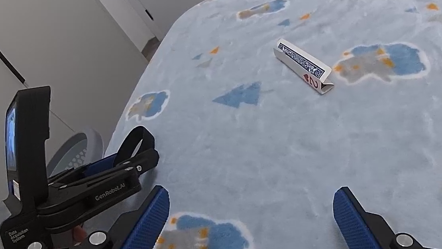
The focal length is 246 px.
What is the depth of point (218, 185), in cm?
18.8
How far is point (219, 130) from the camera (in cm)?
22.7
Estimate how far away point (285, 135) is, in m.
0.191
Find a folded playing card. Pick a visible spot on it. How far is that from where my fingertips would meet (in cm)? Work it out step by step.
Where the fingertips would meet: pixel (253, 192), depth: about 12.9 cm
Folded playing card: pixel (302, 66), depth: about 21.4 cm
Forward = object depth - fingertip depth = 21.4 - 12.9 = 8.5 cm
Right of the fingertips: about 4.5 cm
Down from the fingertips: about -8.8 cm
Straight-line distance = sqrt(forward^2 + right^2 + down^2) = sqrt(8.5^2 + 4.5^2 + (-8.8)^2) = 13.0 cm
